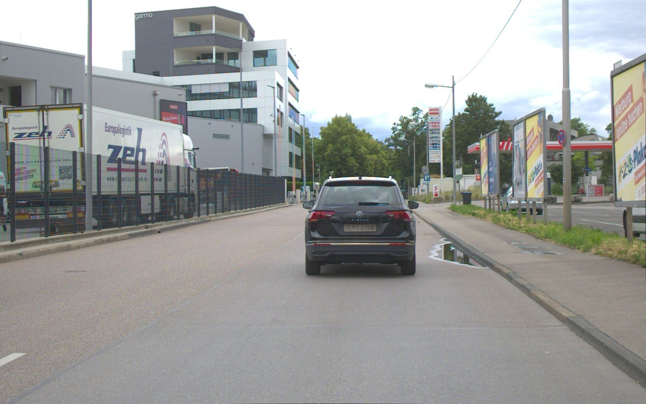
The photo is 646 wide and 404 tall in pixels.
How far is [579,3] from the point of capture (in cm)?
2896

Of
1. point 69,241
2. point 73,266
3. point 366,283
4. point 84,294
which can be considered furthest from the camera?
point 69,241

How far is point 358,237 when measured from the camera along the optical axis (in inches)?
696

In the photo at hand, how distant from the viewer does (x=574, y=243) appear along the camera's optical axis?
2568 cm

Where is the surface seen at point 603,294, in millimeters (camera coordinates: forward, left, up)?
(14593, -3580, -1214)

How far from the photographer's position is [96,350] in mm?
10727

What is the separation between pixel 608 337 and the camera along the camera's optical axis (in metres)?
10.8

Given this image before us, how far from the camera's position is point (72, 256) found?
24.5m

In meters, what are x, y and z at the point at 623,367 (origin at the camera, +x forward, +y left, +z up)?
(9.58, -2.52, -1.40)

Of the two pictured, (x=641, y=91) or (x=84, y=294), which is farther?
(x=641, y=91)

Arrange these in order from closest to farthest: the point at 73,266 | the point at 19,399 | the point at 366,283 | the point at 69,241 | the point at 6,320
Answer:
1. the point at 19,399
2. the point at 6,320
3. the point at 366,283
4. the point at 73,266
5. the point at 69,241

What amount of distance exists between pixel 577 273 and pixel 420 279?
2.41 m

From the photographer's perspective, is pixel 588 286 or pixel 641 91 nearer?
pixel 588 286

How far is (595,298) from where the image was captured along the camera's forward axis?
1416 cm

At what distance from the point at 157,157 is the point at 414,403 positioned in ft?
120

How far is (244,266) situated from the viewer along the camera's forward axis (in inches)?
840

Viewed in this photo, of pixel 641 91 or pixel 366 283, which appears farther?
pixel 641 91

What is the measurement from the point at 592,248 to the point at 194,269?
8136 millimetres

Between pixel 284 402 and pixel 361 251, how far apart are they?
9491mm

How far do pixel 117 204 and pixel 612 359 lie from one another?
79.5ft

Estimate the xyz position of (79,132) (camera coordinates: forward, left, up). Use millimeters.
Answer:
(36385, 7614, 2039)

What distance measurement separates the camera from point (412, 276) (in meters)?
18.4

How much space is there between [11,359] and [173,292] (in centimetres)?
611
